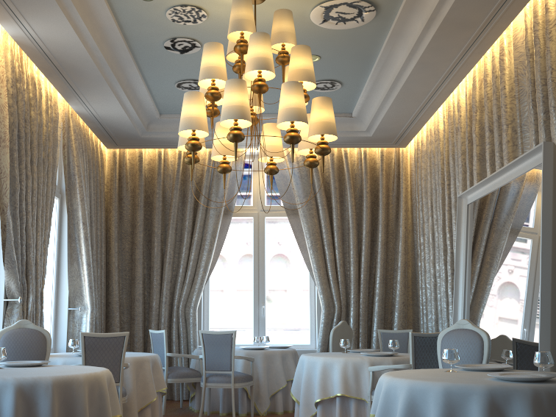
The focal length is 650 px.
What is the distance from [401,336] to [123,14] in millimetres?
5548

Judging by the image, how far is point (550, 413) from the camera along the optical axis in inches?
152

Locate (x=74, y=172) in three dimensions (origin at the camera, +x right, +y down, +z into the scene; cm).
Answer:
(-282, -50, 892)

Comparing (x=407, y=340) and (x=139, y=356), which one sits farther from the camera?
(x=407, y=340)

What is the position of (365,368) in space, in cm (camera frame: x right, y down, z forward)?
(92, 168, 689)

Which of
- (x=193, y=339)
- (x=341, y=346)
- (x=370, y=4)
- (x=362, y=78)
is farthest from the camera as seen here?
(x=193, y=339)

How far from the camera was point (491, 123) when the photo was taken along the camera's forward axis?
7.30m

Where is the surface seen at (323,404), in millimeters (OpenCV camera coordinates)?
(493, 2105, 7010)

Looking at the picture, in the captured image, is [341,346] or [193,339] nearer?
[341,346]

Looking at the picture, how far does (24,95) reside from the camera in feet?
23.4

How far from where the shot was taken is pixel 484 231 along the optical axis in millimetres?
6771

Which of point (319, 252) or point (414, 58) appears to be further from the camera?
point (319, 252)

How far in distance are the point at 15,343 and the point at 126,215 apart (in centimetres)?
496

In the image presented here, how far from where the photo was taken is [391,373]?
4786 mm

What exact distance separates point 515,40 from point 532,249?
232 cm

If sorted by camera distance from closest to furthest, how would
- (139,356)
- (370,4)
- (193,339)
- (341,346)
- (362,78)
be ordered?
(370,4) → (139,356) → (341,346) → (362,78) → (193,339)

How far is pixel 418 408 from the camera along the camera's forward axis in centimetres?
416

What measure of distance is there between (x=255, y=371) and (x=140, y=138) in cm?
405

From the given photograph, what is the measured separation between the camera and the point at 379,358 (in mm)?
6946

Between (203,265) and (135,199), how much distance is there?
5.18 ft

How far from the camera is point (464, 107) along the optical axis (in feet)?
27.4

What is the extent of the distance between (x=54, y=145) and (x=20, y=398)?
4497 mm

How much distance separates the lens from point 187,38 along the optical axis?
725 cm
